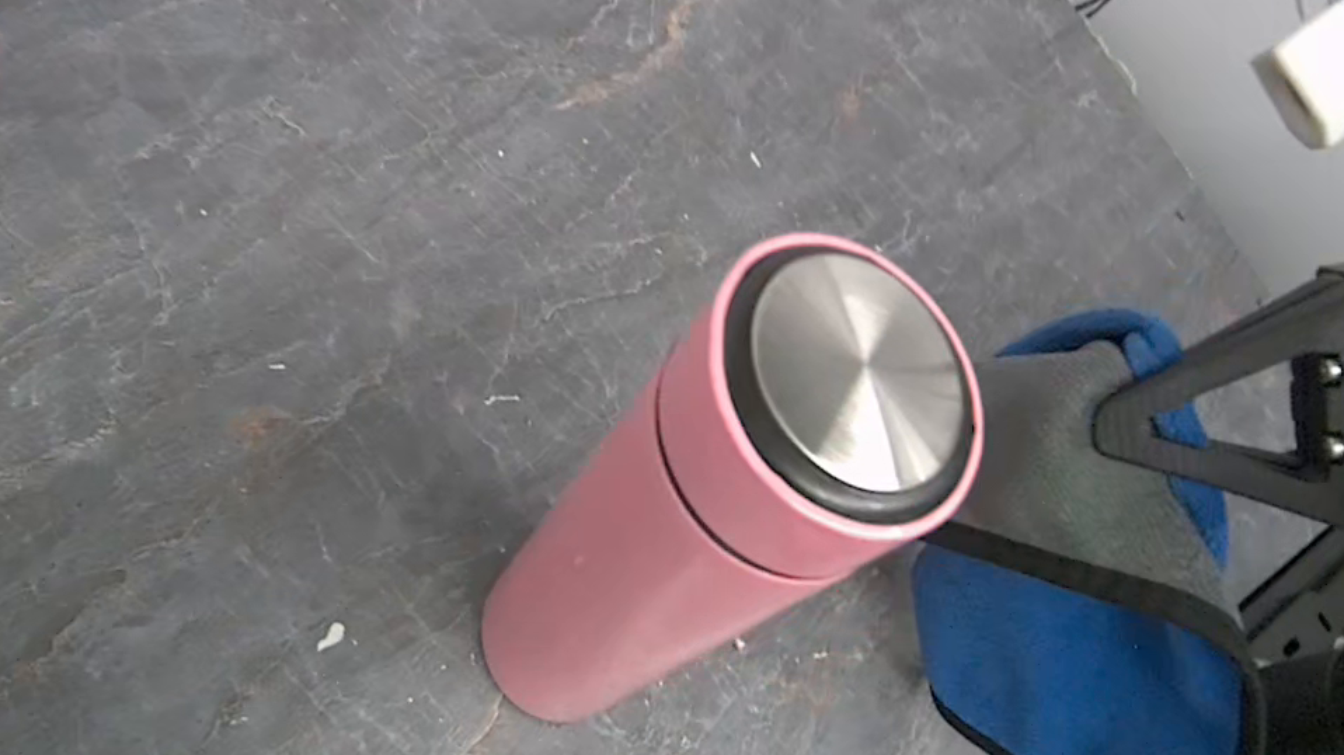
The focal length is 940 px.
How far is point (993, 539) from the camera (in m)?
0.323
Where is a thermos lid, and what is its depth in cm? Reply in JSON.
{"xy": [846, 371], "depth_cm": 18.6}
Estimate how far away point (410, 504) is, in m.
0.376
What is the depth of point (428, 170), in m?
0.438
